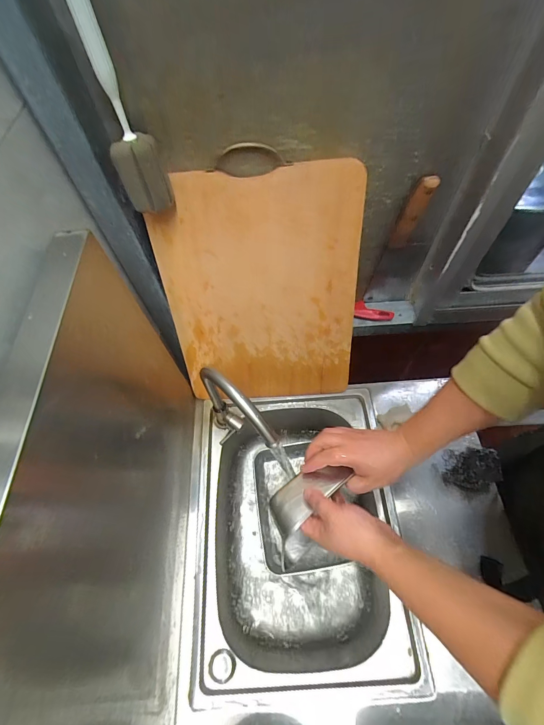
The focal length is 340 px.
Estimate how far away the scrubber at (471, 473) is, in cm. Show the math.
Edges: (441, 474), (502, 474)
Actual span ≈ 10.8 cm
Span in pixels = 502 - 441 = 61 px
Depth = focal length * actual span / span in pixels = 340 * 10.8 / 61 = 60.2 cm
